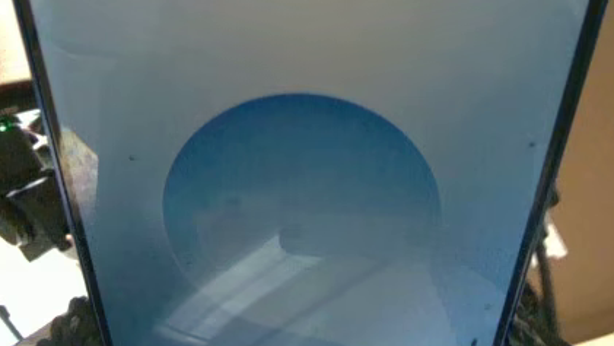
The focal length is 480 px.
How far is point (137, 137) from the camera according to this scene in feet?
0.22

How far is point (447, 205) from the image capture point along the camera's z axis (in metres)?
0.07

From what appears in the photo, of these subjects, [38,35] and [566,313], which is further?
[566,313]

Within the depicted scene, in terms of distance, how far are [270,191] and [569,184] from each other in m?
0.87

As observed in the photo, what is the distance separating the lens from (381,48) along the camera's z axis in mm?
60

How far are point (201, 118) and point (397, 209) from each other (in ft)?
0.10

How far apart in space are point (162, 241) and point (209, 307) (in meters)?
0.01

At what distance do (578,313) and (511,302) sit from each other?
94.0cm

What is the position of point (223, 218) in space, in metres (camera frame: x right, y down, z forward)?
(-0.013, 0.007, 0.073)

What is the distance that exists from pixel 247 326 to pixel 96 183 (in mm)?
35

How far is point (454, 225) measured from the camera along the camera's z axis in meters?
0.07

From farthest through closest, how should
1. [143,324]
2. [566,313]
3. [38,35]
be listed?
1. [566,313]
2. [143,324]
3. [38,35]

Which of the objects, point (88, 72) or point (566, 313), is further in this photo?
point (566, 313)

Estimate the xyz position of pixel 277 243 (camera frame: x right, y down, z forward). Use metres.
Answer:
(-0.005, 0.011, 0.075)

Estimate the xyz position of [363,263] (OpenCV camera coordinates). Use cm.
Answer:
(0.9, 1.4, 7.6)

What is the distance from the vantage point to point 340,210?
7.1 cm

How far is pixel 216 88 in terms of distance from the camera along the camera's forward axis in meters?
0.06

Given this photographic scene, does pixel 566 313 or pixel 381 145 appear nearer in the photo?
pixel 381 145

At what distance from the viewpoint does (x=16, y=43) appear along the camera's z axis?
1.315 ft

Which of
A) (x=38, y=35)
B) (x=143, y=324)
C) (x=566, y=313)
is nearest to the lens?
(x=38, y=35)

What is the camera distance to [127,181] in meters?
0.07

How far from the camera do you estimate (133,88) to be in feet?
0.21

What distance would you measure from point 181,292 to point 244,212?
0.067 ft
